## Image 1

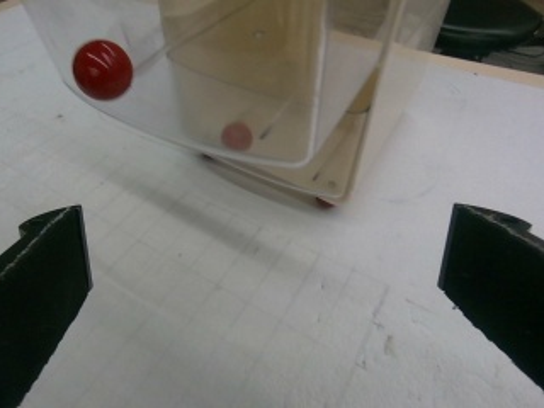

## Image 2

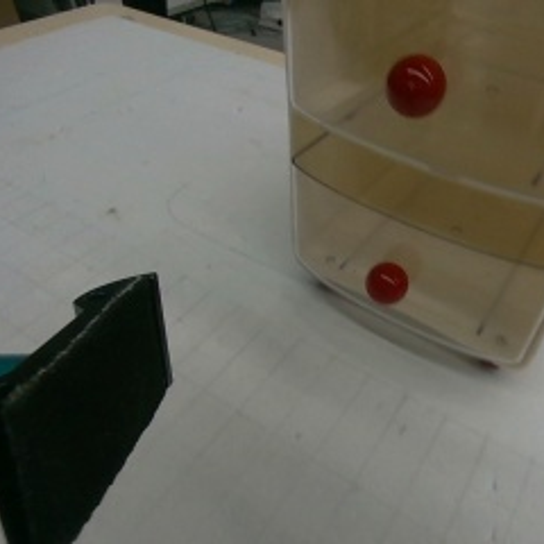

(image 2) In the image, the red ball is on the right.
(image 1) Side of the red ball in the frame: left.
